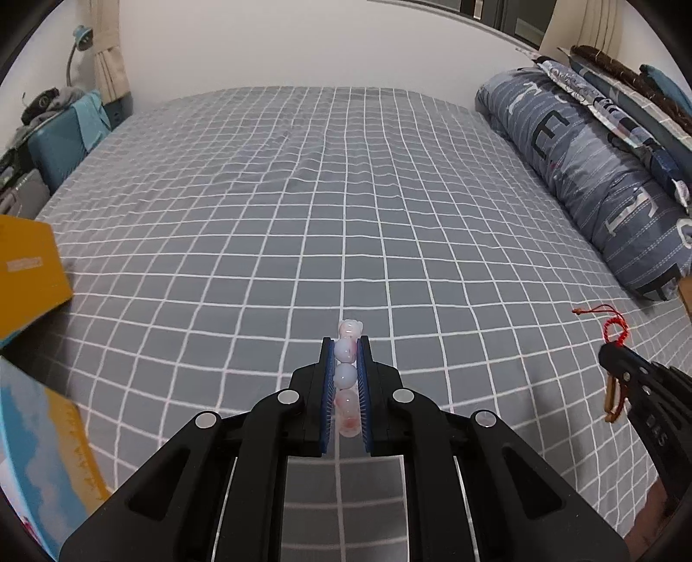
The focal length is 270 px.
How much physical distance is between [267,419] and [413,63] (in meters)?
1.044

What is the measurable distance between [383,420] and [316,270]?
241 mm

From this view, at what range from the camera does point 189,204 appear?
37.3 cm

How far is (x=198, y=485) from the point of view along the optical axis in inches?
1.51

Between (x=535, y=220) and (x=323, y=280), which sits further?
(x=535, y=220)

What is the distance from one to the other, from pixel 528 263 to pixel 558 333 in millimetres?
131

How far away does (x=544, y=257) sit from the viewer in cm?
35.8

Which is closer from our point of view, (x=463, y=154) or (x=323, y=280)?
(x=323, y=280)

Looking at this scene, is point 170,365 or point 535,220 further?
point 535,220

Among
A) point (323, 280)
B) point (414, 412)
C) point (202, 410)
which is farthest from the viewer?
point (323, 280)

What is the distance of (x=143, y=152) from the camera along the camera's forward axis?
1.650 feet

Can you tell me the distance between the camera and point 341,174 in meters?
0.455

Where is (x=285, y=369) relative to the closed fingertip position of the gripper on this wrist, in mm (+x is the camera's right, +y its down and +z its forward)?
(-50, 38, 87)

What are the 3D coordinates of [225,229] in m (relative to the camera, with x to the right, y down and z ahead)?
(-0.161, -0.075, 0.334)

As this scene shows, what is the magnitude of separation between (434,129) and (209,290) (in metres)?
0.701

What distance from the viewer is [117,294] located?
0.796 ft

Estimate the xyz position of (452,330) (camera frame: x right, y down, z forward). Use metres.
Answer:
(0.112, 0.047, 0.256)

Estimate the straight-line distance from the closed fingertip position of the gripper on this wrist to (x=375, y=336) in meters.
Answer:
0.121

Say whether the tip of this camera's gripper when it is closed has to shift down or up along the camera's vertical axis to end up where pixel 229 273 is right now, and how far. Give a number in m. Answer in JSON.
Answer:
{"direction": "up", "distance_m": 0.047}

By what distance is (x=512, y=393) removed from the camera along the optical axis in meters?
0.208

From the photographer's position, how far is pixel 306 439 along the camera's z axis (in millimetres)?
60

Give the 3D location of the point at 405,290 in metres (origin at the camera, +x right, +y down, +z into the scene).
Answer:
(0.068, 0.007, 0.289)

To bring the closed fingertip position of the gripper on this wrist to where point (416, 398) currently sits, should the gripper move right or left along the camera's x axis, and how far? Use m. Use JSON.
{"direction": "right", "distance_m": 0.022}

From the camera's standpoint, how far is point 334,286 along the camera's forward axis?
285 mm

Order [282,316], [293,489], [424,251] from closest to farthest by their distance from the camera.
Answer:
[293,489] < [282,316] < [424,251]

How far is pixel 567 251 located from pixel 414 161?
14.84 inches

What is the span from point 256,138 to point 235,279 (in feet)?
1.467
